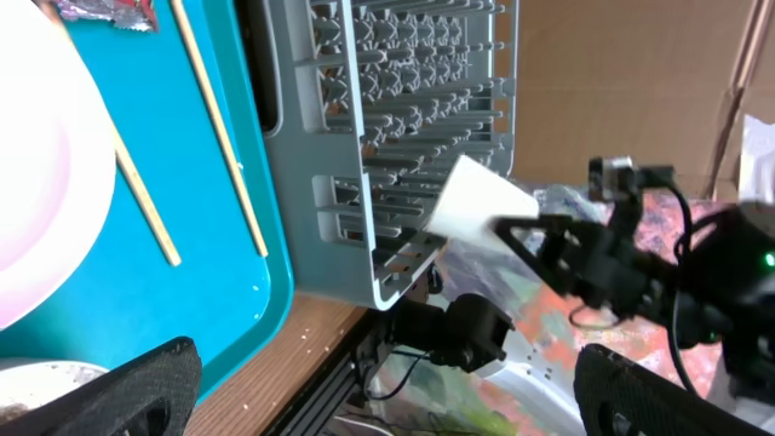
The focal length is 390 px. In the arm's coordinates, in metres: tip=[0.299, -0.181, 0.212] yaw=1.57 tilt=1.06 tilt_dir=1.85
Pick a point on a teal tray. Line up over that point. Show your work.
Teal tray: pixel (130, 302)
Going straight down, the gripper lands at: (35, 239)
Error right in the picture ≈ 0.047 m
Error up in the picture ≈ -0.056 m
Picture right, in the arm's axes = (cos(yaw), sin(yaw)) = (cos(1.57), sin(1.57)) = (0.001, 1.000)
Picture up, in the arm's axes = (-sin(yaw), cos(yaw)) = (-1.000, 0.001)
Move = error right * picture right + error up * picture up = 0.047 * (0.001, 1.000) + (-0.056) * (-1.000, 0.001) = (0.056, 0.047) m
Target = tip + move = (0.299, -0.181) + (0.056, 0.047) = (0.355, -0.134) m
Length of the move = sqrt(0.056^2 + 0.047^2) = 0.073 m
Already lined up (within 0.02 m)? 0.073 >= 0.02, so no
